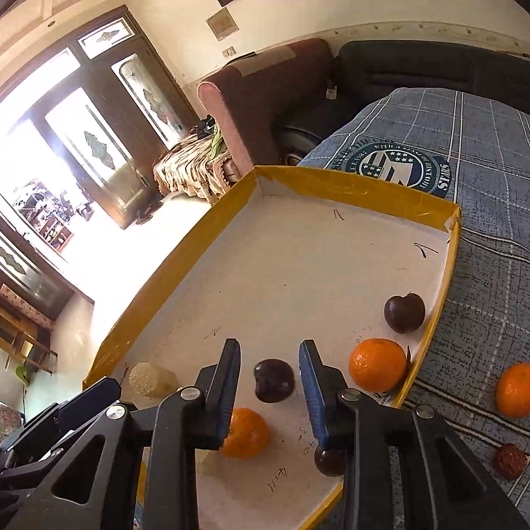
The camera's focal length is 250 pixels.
the dark plum grip opening - 25mm
range to the yellow-rimmed cardboard tray - 215mm
the orange observed depth - 126mm
real distance the orange seen at (378, 364) to the dark plum seen at (274, 379) - 63mm
